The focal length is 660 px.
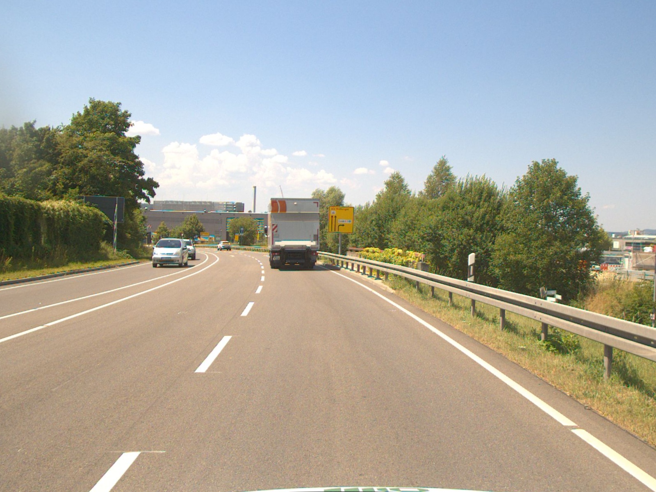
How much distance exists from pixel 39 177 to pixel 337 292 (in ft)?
100

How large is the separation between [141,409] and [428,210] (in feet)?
154

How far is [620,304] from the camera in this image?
30259 millimetres

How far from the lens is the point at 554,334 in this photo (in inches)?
368

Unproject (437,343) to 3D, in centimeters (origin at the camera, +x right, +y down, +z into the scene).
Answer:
(164, 140, 993)

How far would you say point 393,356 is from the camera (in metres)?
8.82

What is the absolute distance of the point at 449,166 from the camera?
200 ft

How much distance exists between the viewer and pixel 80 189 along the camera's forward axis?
5134 centimetres

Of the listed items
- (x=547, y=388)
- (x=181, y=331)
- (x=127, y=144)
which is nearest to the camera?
(x=547, y=388)

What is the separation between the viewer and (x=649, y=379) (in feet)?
23.5

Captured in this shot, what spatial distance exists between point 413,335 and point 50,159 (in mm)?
48314

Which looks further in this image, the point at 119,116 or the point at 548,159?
the point at 119,116

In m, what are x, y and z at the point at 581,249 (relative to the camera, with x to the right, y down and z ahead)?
(14.33, 0.20, 37.17)

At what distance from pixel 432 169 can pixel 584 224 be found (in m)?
24.9

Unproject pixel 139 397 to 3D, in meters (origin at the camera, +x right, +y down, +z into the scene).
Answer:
(-1.83, 1.40, 6.47)

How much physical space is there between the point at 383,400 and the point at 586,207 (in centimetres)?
3420

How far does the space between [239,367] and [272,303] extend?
8135 millimetres

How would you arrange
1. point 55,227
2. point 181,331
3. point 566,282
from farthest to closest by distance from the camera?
1. point 566,282
2. point 55,227
3. point 181,331

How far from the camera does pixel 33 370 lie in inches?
310

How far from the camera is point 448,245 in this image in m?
46.1

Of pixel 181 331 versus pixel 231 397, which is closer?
pixel 231 397

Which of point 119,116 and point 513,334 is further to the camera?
point 119,116

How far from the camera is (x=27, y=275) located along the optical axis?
80.6ft
